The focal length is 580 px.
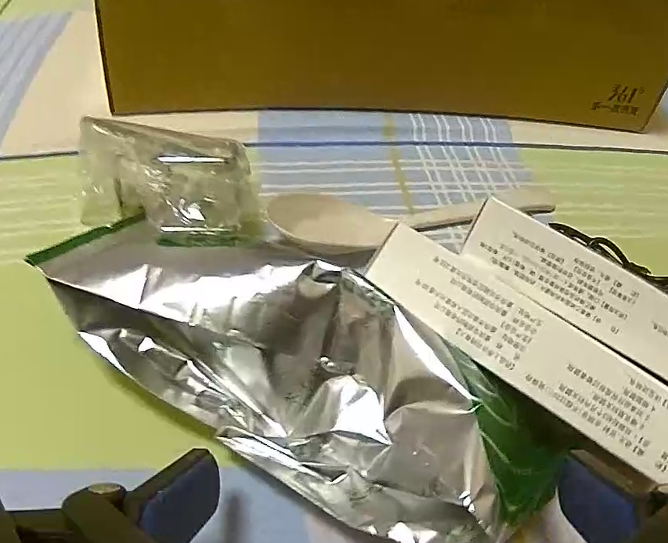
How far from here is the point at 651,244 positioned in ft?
0.914

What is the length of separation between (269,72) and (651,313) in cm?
21.7

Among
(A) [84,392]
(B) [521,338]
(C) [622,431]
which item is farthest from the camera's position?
(A) [84,392]

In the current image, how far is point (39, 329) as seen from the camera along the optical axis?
0.210 meters

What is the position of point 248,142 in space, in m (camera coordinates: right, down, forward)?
(-0.044, -0.066, 0.293)

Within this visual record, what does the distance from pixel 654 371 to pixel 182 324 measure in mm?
153

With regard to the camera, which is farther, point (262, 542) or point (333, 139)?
point (333, 139)

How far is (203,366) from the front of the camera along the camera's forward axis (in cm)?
17.5

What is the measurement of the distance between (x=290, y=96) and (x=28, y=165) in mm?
144

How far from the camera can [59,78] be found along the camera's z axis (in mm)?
320

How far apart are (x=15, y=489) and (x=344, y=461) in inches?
4.49

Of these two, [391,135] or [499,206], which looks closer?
[499,206]

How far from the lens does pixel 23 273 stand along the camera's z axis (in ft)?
0.744

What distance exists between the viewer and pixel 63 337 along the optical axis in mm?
209

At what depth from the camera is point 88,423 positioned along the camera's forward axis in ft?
0.615

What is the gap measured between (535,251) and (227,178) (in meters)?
0.117

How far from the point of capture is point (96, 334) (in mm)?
177

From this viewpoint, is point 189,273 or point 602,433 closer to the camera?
point 602,433

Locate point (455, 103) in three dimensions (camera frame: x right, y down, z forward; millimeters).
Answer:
(68, -96, 319)

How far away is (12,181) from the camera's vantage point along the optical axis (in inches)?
10.29

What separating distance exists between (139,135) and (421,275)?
0.125 meters

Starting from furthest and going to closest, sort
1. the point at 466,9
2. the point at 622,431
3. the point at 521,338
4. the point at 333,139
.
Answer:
1. the point at 333,139
2. the point at 466,9
3. the point at 521,338
4. the point at 622,431

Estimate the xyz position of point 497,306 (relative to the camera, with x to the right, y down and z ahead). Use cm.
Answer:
(5.2, 1.1, 18.1)
